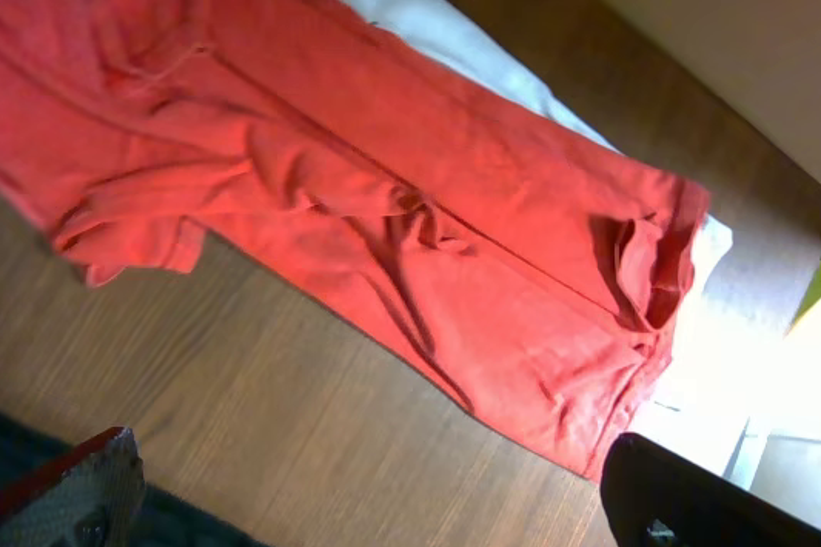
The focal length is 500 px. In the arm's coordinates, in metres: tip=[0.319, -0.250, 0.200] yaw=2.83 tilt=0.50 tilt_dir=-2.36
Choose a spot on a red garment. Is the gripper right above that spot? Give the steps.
Red garment: pixel (165, 119)
Where the gripper would land: (285, 334)
Gap right in the picture ~ -0.068 m
Gap up in the picture ~ 0.122 m
Picture right, in the arm's axes = (cos(yaw), sin(yaw)) = (cos(2.83), sin(2.83)) = (-0.952, 0.307)
Picture up, in the arm's axes = (-sin(yaw), cos(yaw)) = (-0.307, -0.952)
Move = gap right * picture right + gap up * picture up = -0.068 * (-0.952, 0.307) + 0.122 * (-0.307, -0.952) = (0.027, -0.137) m
New position = tip + move = (0.319, -0.250) + (0.027, -0.137) = (0.346, -0.387) m
Length of the move = sqrt(0.027**2 + (-0.137)**2) = 0.140 m
Lined up (within 0.02 m)? 0.140 >= 0.02, so no
